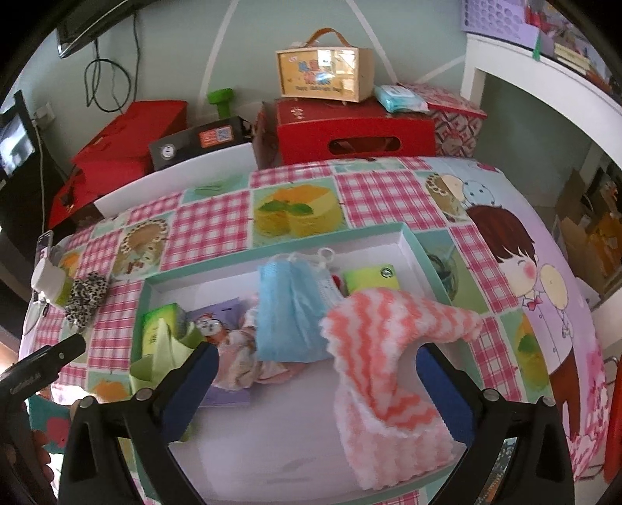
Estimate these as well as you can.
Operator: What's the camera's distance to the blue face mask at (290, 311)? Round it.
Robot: Approximately 16 centimetres.
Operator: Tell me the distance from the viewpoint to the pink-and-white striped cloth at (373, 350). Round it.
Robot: Approximately 13 centimetres.
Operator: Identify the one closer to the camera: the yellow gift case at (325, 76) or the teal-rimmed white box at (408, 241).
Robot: The teal-rimmed white box, by the look of it.
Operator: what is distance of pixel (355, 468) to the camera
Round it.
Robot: That's 13 centimetres.
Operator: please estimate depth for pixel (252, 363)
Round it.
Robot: Pixel (252, 363) sits about 16 centimetres away.
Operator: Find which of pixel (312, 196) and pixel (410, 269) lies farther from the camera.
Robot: pixel (312, 196)
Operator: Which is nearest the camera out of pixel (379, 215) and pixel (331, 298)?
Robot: Pixel (331, 298), it seems.
